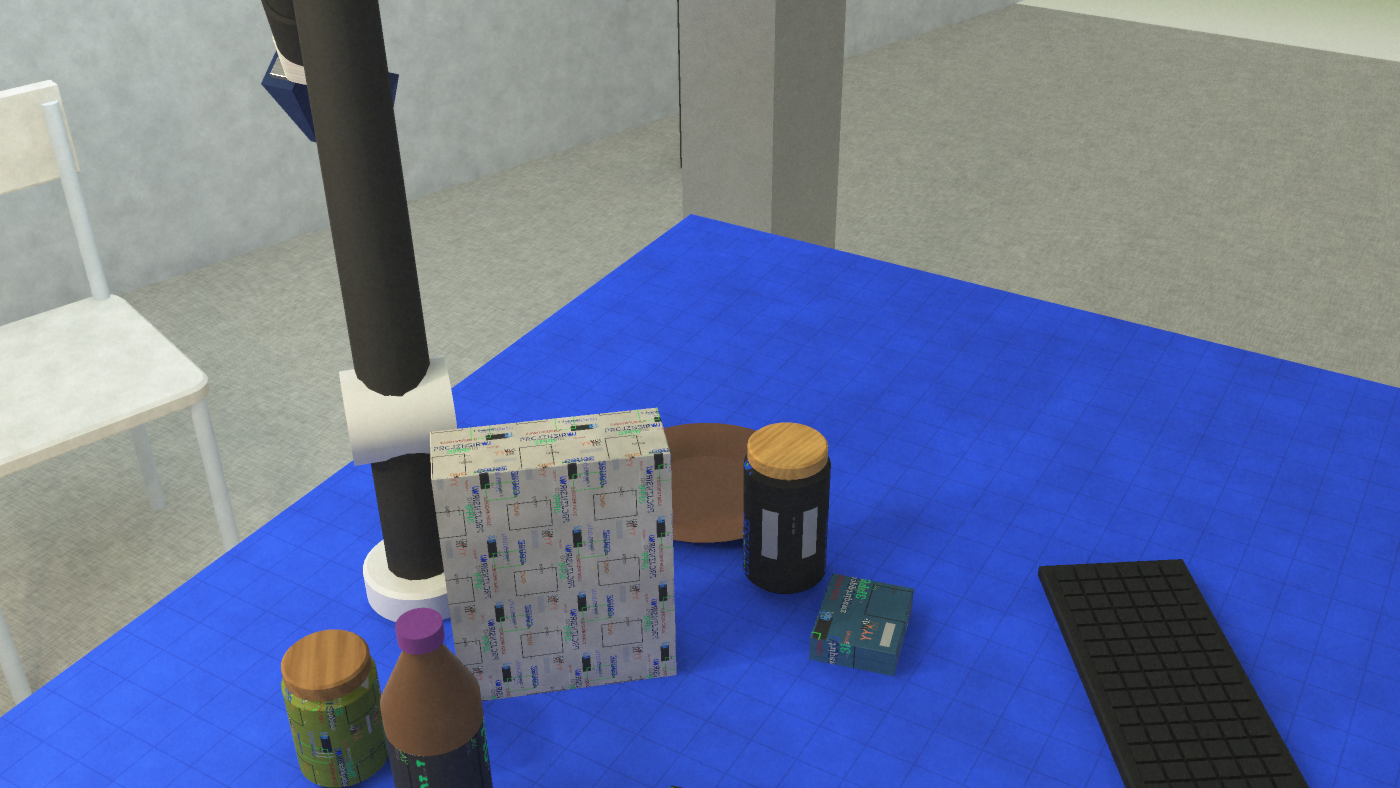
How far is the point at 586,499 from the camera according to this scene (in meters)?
1.04

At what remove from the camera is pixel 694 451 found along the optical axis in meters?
1.41

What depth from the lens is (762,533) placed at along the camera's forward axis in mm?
1201

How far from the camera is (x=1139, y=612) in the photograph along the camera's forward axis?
3.895 feet

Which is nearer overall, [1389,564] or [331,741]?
[331,741]

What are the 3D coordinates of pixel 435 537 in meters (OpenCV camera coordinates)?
(-0.224, 0.122, 1.188)

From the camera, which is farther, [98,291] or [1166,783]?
[98,291]

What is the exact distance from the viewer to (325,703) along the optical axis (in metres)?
1.01

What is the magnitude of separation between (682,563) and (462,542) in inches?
11.24

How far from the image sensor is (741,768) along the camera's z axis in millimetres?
1067

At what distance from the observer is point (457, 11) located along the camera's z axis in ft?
12.32

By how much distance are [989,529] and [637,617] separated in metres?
0.38

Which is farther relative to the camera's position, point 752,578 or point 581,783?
point 752,578

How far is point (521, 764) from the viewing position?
107.3 cm

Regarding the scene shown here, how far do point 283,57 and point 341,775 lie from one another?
0.60 metres

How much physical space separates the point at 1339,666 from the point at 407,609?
2.549ft

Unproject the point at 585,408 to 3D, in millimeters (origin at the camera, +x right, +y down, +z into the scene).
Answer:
(-122, 15, 1493)
